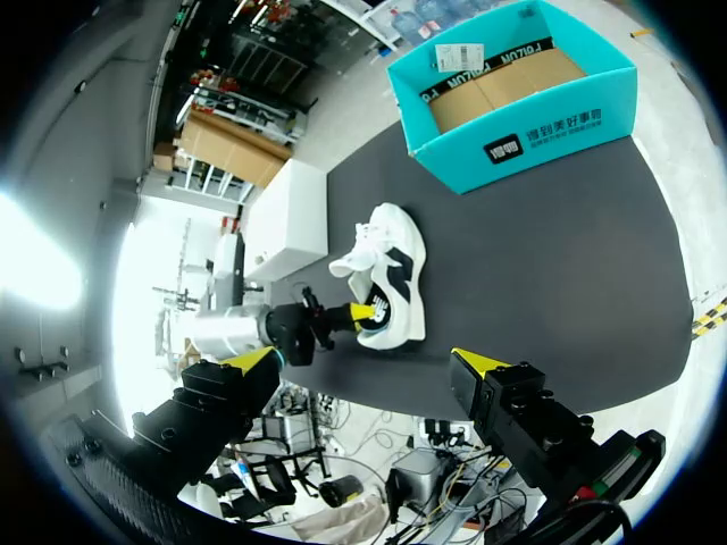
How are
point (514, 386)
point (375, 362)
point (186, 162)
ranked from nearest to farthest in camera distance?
point (514, 386) < point (375, 362) < point (186, 162)

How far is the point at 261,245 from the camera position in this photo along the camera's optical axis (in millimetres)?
811

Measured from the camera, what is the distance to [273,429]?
5.286ft

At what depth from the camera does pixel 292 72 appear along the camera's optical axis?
136.12 inches

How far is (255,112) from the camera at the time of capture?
276.6cm

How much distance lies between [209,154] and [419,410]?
4056 millimetres

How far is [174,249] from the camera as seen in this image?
144.93 inches

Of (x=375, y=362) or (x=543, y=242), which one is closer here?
(x=543, y=242)

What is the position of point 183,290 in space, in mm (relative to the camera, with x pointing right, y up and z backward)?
(-3221, -395, -3362)

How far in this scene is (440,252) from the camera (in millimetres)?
434

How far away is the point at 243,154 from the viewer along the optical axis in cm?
298.8

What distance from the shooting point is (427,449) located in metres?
0.964

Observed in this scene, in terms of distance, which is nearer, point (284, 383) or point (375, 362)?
point (375, 362)

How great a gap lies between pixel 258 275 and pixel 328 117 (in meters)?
2.677

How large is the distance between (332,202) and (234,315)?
0.456 meters

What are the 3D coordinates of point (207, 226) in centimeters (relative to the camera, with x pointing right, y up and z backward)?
(-342.8, 89.6, -436.0)

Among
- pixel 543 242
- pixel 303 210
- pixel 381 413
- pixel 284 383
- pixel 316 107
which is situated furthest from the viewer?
pixel 316 107

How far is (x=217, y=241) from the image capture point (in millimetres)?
4485

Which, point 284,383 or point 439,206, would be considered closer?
point 439,206

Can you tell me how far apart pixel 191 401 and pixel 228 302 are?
1.837 meters

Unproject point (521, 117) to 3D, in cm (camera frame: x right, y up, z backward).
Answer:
(20.1, 19.3, -21.5)

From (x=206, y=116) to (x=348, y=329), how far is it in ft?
11.997

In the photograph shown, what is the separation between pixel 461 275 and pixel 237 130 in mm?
3624
